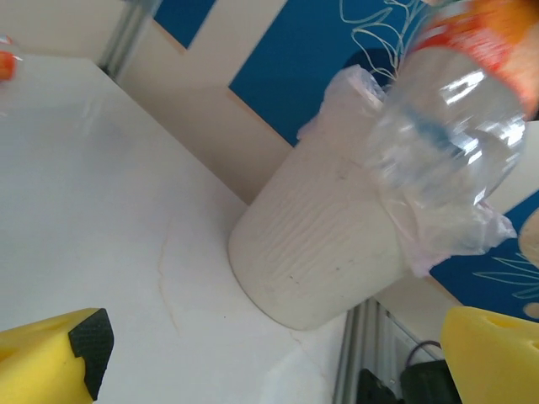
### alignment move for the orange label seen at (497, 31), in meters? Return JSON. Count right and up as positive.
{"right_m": 0.117, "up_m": 0.078}

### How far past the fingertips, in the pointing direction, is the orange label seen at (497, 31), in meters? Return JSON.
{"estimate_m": 0.126}

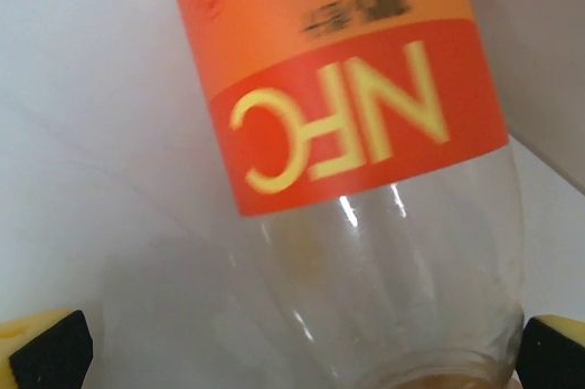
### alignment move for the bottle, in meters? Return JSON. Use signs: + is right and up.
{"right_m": 0.004, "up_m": 0.062}

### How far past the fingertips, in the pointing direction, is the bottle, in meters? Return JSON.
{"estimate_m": 0.015}

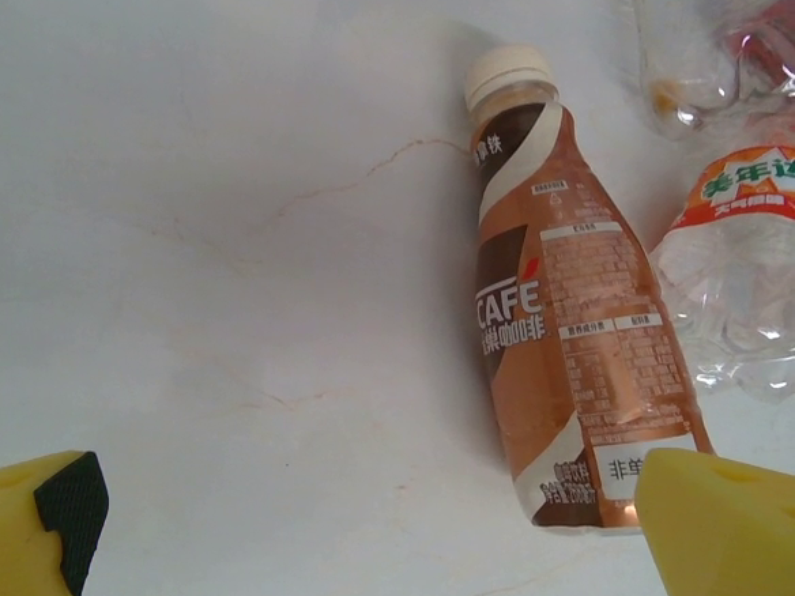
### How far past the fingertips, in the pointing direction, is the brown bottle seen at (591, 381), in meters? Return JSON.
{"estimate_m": 0.050}

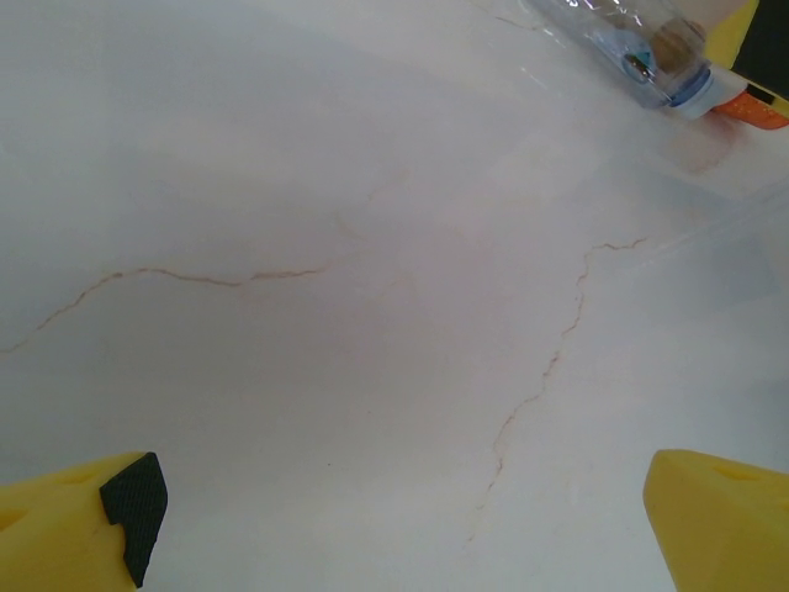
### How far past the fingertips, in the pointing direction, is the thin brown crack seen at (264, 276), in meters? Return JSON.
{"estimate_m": 0.093}

